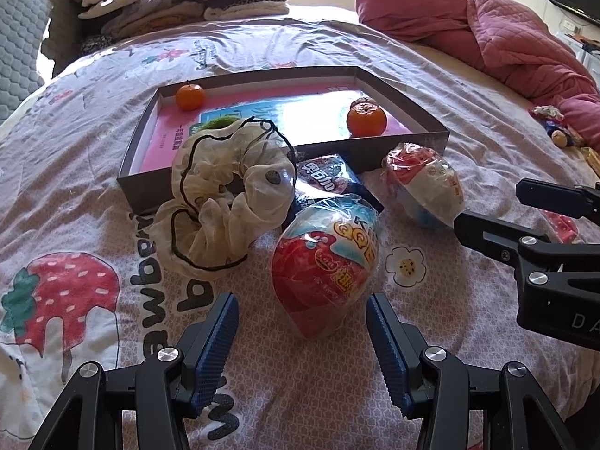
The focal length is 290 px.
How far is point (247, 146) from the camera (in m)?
0.175
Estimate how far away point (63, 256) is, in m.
0.162
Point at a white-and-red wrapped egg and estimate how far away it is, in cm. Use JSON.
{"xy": [426, 185], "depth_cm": 17.2}
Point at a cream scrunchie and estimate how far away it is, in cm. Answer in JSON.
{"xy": [226, 203], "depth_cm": 15.9}
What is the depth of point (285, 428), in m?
0.110
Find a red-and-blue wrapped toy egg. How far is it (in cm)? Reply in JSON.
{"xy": [326, 263], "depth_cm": 12.3}
